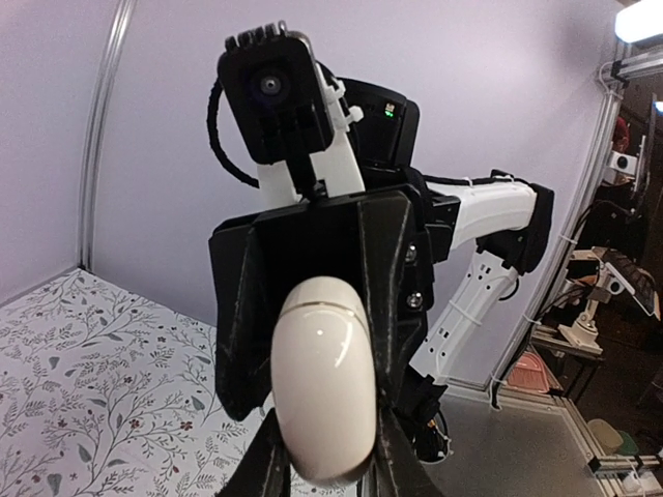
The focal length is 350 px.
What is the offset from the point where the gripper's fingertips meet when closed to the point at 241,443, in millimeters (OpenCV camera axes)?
(-122, 230, 341)

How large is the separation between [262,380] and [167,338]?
1.837 ft

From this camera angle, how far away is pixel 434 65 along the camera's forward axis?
0.56 metres

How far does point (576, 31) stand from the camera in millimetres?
493

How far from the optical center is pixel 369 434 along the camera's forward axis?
6.6 centimetres

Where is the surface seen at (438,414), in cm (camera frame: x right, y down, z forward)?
(20.8, 32.2, 59.1)

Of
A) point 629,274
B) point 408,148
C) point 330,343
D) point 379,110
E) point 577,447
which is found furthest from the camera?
point 577,447

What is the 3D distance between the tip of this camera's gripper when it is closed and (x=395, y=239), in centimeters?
6.6

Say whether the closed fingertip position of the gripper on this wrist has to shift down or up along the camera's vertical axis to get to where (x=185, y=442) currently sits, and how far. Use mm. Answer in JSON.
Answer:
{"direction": "down", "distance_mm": 218}

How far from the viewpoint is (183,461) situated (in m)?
0.37

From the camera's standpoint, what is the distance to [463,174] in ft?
1.98

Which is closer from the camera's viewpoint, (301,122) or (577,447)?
(301,122)

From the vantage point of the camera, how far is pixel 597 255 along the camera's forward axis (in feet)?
1.72

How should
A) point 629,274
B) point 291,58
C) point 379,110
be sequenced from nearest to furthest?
point 291,58, point 379,110, point 629,274

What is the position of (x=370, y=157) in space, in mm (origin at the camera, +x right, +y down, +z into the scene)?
(27, -55, 223)

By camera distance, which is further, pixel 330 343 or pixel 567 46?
pixel 567 46

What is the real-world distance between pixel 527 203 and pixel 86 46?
838mm

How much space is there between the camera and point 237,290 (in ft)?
0.40

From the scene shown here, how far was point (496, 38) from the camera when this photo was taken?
0.53m

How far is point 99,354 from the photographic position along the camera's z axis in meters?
0.49

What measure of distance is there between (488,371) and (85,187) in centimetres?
101.4

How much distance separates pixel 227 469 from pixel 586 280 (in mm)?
739

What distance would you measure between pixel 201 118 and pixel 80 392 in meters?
0.54

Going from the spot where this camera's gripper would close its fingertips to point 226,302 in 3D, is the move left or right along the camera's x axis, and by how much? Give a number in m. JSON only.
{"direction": "left", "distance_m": 0.036}

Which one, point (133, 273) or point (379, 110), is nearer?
point (379, 110)

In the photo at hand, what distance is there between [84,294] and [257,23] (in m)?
0.65

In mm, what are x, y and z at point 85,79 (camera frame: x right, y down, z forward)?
(-519, -351, 575)
